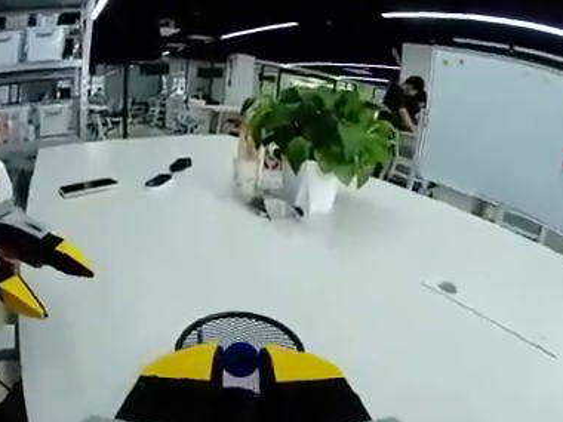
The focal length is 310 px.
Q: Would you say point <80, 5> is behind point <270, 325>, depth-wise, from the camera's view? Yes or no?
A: Yes.
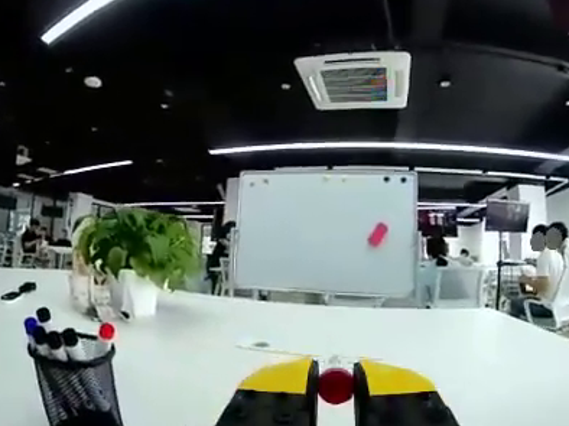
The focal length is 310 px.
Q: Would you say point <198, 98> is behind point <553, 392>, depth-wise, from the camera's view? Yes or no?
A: Yes.
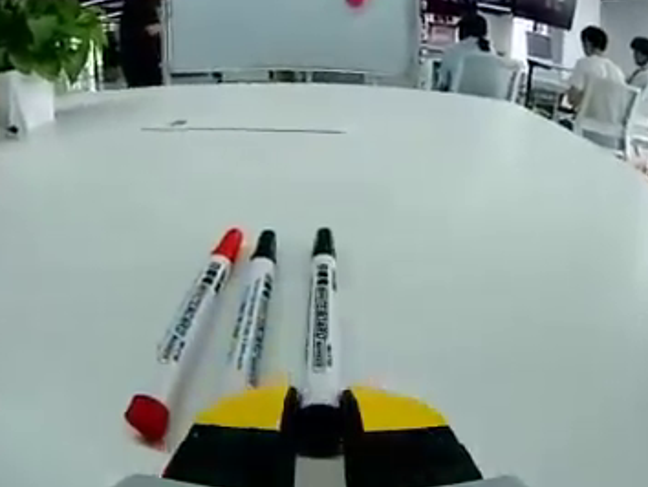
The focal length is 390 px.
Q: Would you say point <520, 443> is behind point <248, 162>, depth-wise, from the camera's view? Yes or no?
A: No.
